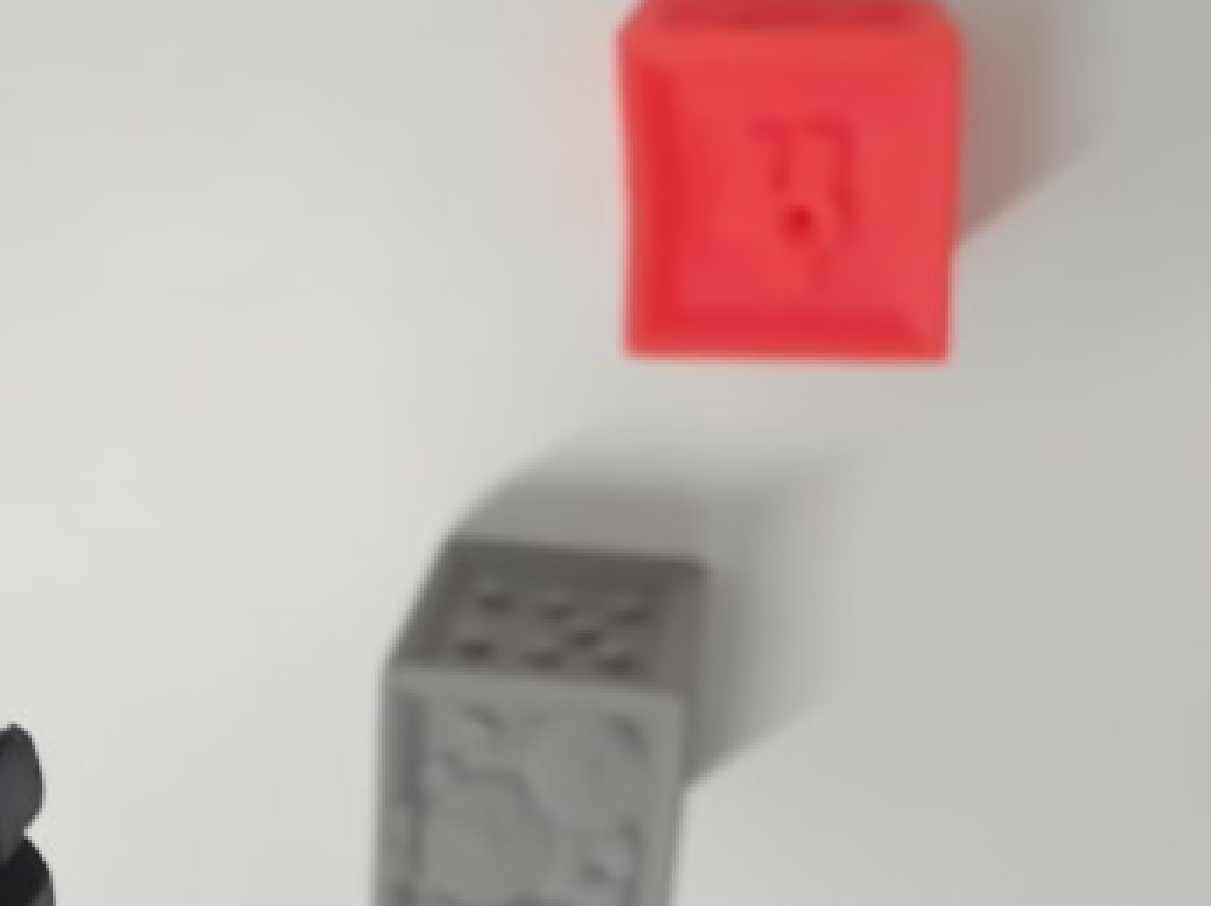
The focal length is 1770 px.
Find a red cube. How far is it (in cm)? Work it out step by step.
Pixel: (792, 120)
Edges: (631, 176), (953, 176)
Size in the image = 953 - 631 = 322 px
True size ≈ 5.1 cm
Distance from the camera = focal length · true size / size in the image = 1770 · 5.1 / 322 = 28.0 cm
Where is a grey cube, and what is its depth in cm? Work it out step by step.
Pixel: (540, 662)
Edges: (386, 733), (689, 756)
Size in the image = √((689 - 386)² + (756 - 733)²) = 304 px
True size ≈ 5.3 cm
Distance from the camera = focal length · true size / size in the image = 1770 · 5.3 / 304 = 30.9 cm
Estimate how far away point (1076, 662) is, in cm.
36.2
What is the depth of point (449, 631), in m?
0.325
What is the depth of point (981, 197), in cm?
33.4
